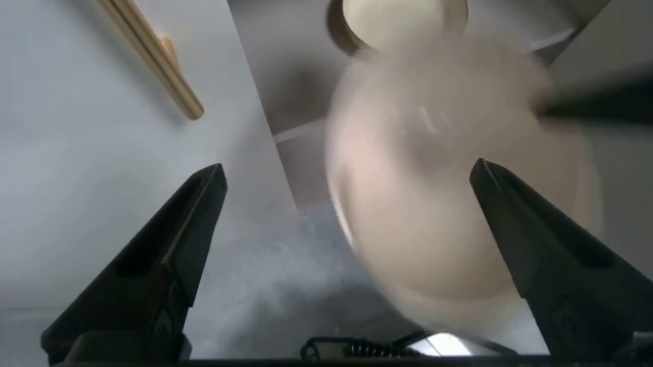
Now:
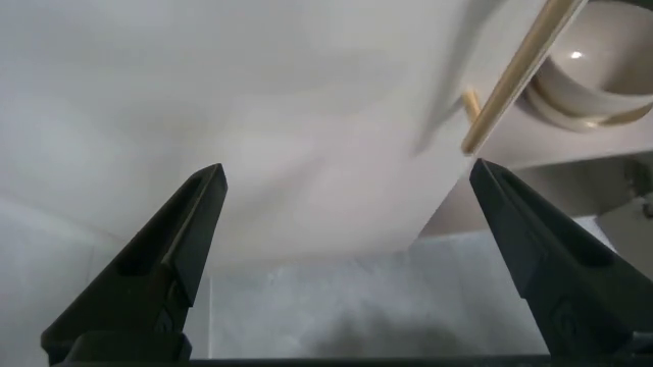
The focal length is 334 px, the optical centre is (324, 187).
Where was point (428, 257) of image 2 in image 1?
[333, 221]
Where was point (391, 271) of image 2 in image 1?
[298, 245]
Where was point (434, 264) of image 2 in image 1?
[340, 227]
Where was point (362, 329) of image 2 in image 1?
[279, 311]
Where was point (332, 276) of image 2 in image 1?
[238, 265]
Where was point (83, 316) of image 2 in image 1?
on the gripper
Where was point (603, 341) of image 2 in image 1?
on the gripper
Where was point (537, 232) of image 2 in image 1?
on the gripper
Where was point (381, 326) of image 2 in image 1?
[297, 303]
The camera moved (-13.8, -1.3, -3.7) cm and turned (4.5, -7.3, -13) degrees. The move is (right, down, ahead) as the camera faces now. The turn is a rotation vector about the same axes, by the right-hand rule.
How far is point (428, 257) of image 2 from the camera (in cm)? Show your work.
Match in image 1: (333, 221)
Lens distortion: small
Corrected for the turn = (333, 221) rotated by (-4.5, 7.3, 13) degrees = (365, 254)
Parallax in x = 365 − 428 = -63 px
Pixels from centre = 365 − 324 = 41 px
Depth = (focal length × move right − pixels from centre × move ahead) ÷ parallax = (334 × (-13.8) − 41 × (-3.7)) ÷ (-63) = (-4609.2 − (-151.7)) ÷ (-63) = -4457.5 ÷ (-63) = 70.8 cm
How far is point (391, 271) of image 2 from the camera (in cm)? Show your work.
Match in image 1: (298, 245)
Lens distortion: small
Corrected for the turn = (298, 245) rotated by (-4.5, 7.3, 13) degrees = (325, 269)
Parallax in x = 325 − 391 = -66 px
Pixels from centre = 325 − 324 = 1 px
Depth = (focal length × move right − pixels from centre × move ahead) ÷ parallax = (334 × (-13.8) − 1 × (-3.7)) ÷ (-66) = (-4609.2 − (-3.7)) ÷ (-66) = -4605.5 ÷ (-66) = 69.8 cm
